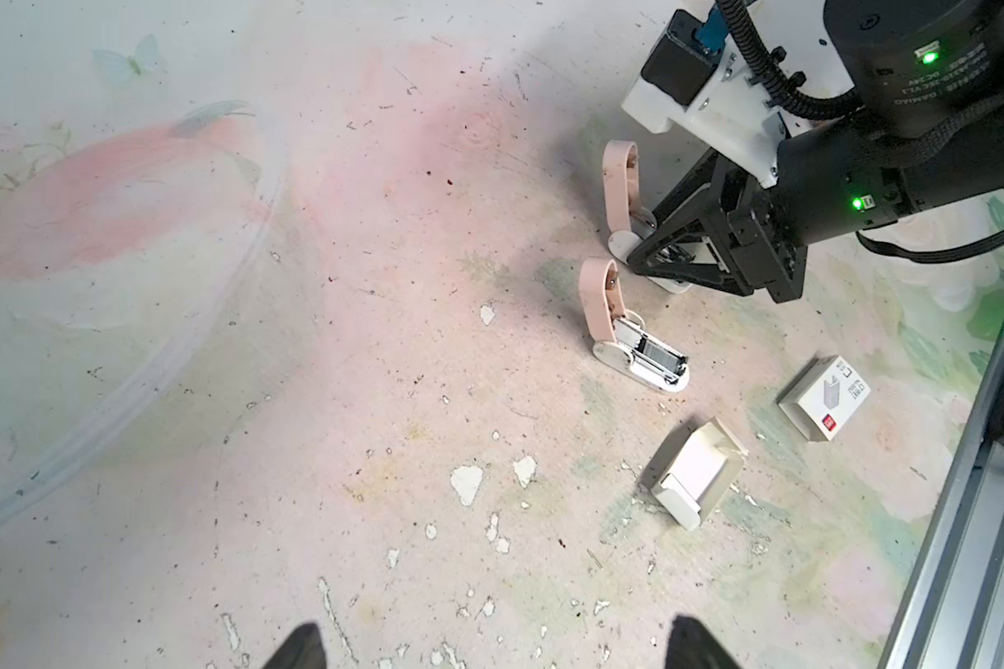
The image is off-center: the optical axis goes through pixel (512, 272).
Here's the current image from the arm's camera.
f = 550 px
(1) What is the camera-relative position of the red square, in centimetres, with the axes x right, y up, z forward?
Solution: (22.0, -4.6, 36.8)
